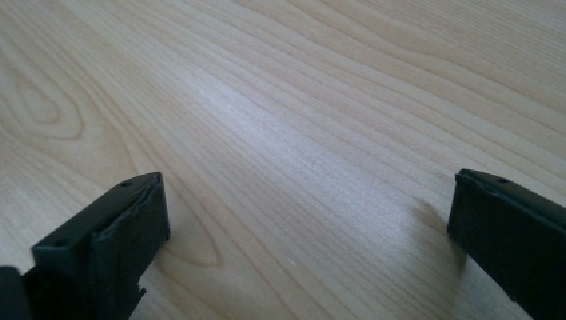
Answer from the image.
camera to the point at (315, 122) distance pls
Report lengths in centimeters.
12.2
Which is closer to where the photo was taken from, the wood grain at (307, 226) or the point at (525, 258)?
point at (525, 258)
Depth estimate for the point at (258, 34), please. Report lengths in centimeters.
14.6
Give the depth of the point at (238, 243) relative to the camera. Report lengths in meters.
0.100
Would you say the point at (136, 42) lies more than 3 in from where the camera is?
Yes.
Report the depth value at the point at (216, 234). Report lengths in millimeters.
101
